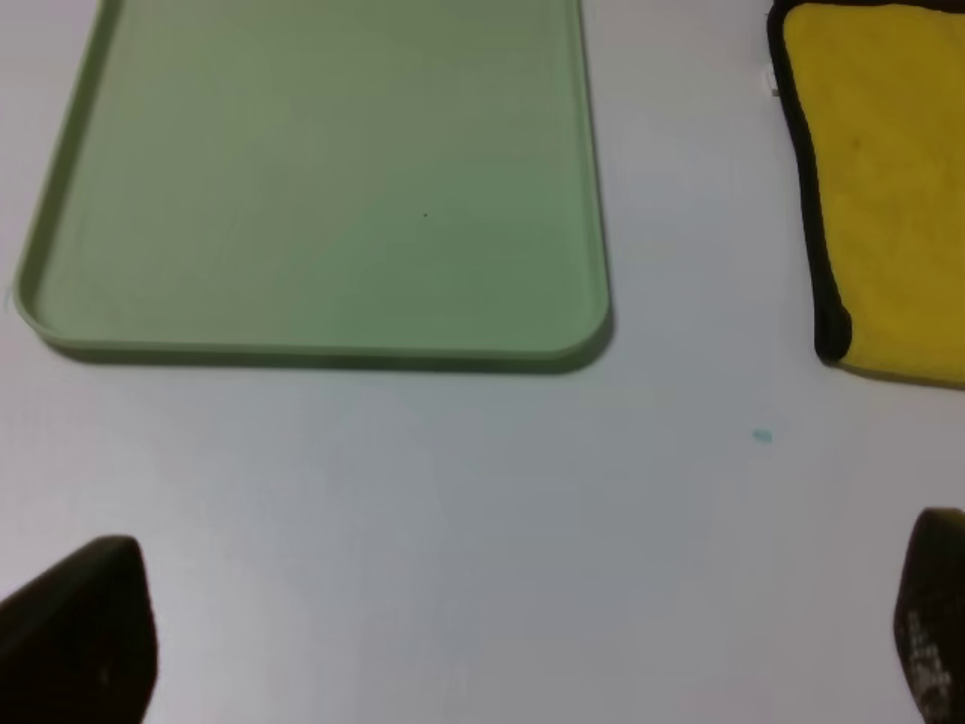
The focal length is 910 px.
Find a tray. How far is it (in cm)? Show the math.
Location: (317, 181)
Opposite edges: (45, 187), (597, 187)
Size in pixels = 597 - 45 = 552 px
Actual size ≈ 26.5 cm
Depth = focal length × actual size / size in pixels = 910 × 26.5 / 552 = 43.7 cm
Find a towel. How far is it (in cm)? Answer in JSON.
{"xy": [890, 166], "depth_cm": 49.1}
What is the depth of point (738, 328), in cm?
43.3
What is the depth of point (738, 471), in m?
0.39
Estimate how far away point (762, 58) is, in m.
0.54
